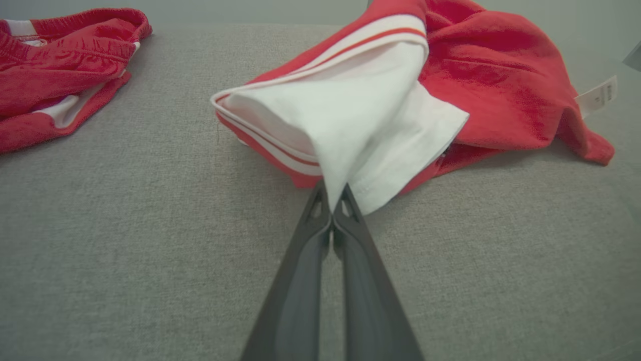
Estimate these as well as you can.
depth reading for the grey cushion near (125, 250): 131 millimeters
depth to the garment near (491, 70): 177 millimeters
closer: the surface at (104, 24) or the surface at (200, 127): the surface at (200, 127)
